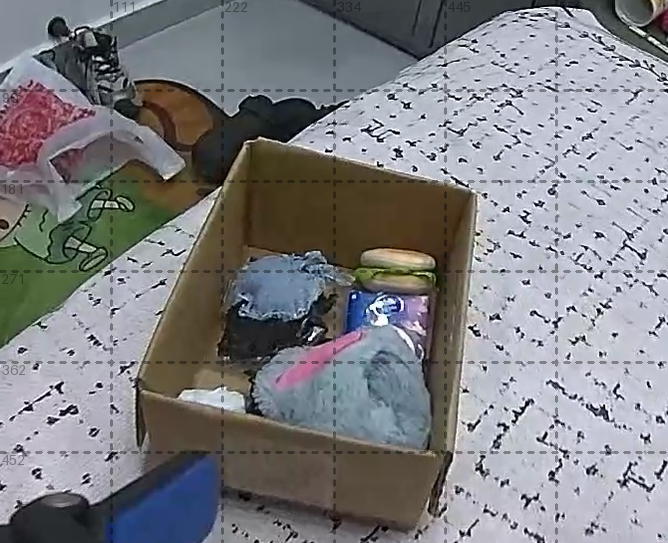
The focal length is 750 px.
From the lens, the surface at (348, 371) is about 35.5 cm away.
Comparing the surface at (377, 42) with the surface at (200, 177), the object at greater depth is the surface at (377, 42).
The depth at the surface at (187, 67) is 149.7 cm.
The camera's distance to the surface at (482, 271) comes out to 53.3 cm.
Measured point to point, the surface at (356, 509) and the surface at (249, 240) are 21.6 cm apart.
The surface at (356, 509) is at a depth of 36.8 cm.
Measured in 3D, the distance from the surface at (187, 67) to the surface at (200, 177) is 38.8 cm.
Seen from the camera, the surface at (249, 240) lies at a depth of 51.5 cm.
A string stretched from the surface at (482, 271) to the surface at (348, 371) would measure 21.0 cm.
